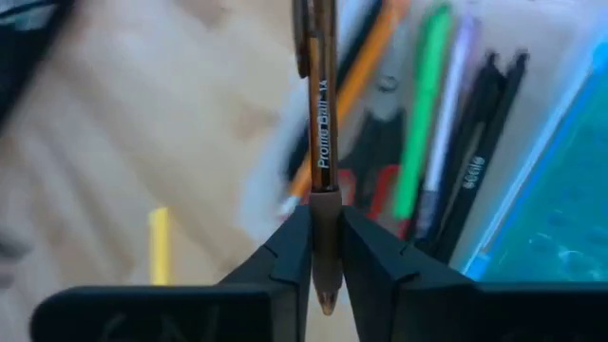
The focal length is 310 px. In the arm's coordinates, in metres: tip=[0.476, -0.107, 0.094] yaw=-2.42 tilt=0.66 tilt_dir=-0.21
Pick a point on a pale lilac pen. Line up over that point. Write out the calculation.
Pale lilac pen: pixel (446, 123)
Going straight down, the gripper lands at: (333, 224)
Error right in the picture ≈ 0.040 m
Error up in the picture ≈ 0.057 m
Picture right, in the arm's axes = (cos(yaw), sin(yaw)) = (cos(-2.42), sin(-2.42)) = (-0.751, -0.661)
Picture up, in the arm's axes = (-sin(yaw), cos(yaw)) = (0.661, -0.751)
Move = error right · picture right + error up · picture up = 0.040 · (-0.751, -0.661) + 0.057 · (0.661, -0.751) = (0.008, -0.069) m
New position = tip + move = (0.476, -0.107) + (0.008, -0.069) = (0.484, -0.176) m
Length of the move = √(0.008² + (-0.069)²) = 0.069 m
Lined up already (within 0.02 m)? 0.069 ≥ 0.02, so no
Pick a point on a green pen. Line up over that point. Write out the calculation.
Green pen: pixel (421, 104)
Going straight down, the gripper lands at: (333, 224)
Error right in the picture ≈ 0.026 m
Error up in the picture ≈ 0.070 m
Picture right, in the arm's axes = (cos(yaw), sin(yaw)) = (cos(-2.42), sin(-2.42)) = (-0.751, -0.661)
Picture up, in the arm's axes = (-sin(yaw), cos(yaw)) = (0.661, -0.751)
Move = error right · picture right + error up · picture up = 0.026 · (-0.751, -0.661) + 0.070 · (0.661, -0.751) = (0.027, -0.070) m
New position = tip + move = (0.476, -0.107) + (0.027, -0.070) = (0.503, -0.177) m
Length of the move = √(0.027² + (-0.070)²) = 0.075 m
Lined up already (within 0.02 m)? 0.075 ≥ 0.02, so no
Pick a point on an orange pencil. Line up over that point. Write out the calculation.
Orange pencil: pixel (353, 70)
Going straight down, the gripper lands at: (333, 224)
Error right in the picture ≈ -0.015 m, after correcting for the viewing angle (in raw pixels, the point is right of the landing spot)
Error up in the picture ≈ 0.102 m
Picture right, in the arm's axes = (cos(yaw), sin(yaw)) = (cos(-2.42), sin(-2.42)) = (-0.751, -0.661)
Picture up, in the arm's axes = (-sin(yaw), cos(yaw)) = (0.661, -0.751)
Move = error right · picture right + error up · picture up = -0.015 · (-0.751, -0.661) + 0.102 · (0.661, -0.751) = (0.079, -0.067) m
New position = tip + move = (0.476, -0.107) + (0.079, -0.067) = (0.555, -0.174) m
Length of the move = √(0.079² + (-0.067)²) = 0.104 m
Lined up already (within 0.02 m)? 0.104 ≥ 0.02, so no
